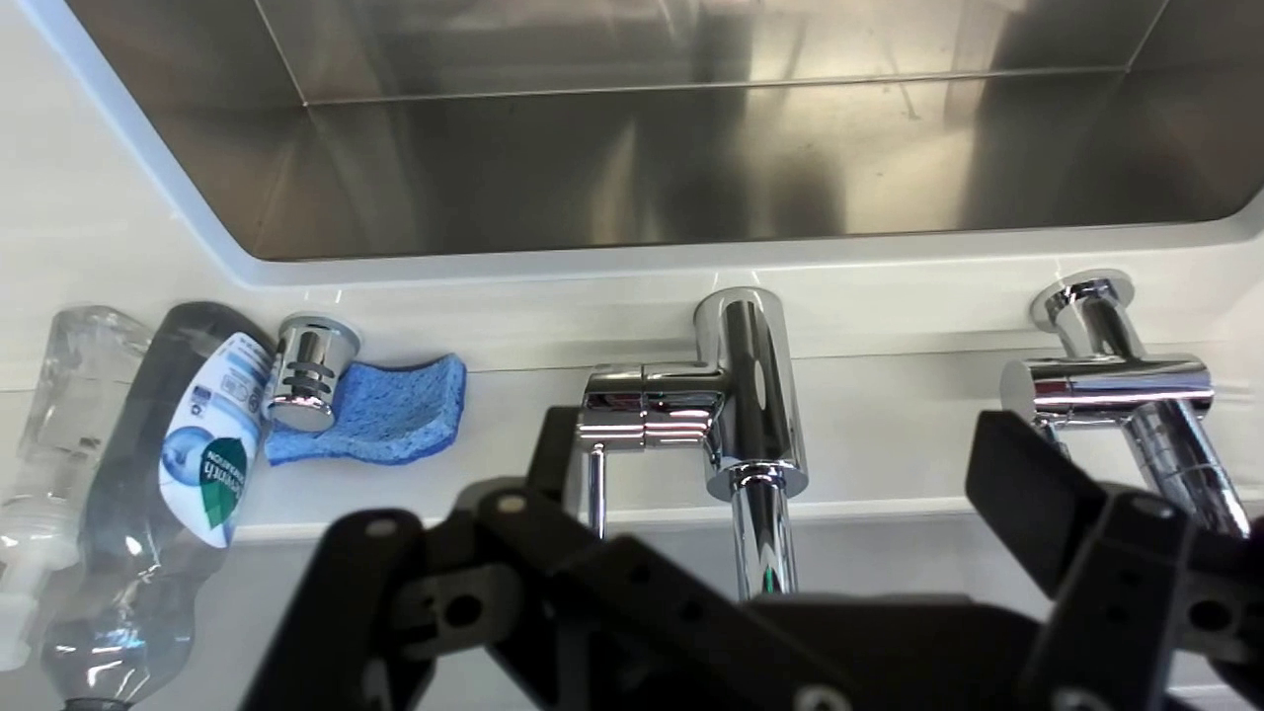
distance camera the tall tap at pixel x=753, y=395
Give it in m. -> 0.38 m
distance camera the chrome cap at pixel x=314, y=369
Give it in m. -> 0.40 m
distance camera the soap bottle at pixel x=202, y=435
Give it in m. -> 0.37 m
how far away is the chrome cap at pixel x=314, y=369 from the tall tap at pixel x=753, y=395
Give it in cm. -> 24 cm
